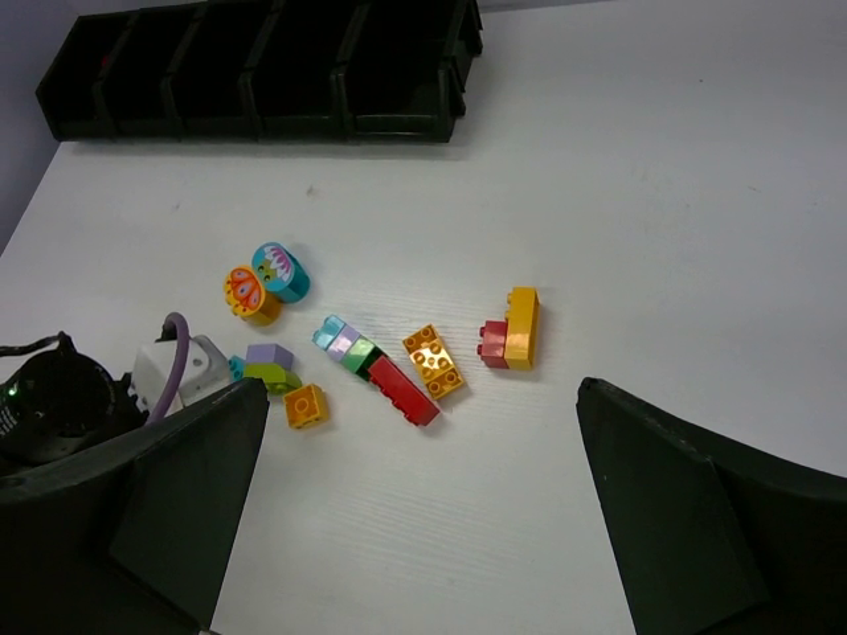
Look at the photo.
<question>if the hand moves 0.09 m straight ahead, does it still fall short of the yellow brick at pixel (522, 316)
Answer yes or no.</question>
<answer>yes</answer>
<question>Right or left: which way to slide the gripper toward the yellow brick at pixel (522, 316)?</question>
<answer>right</answer>
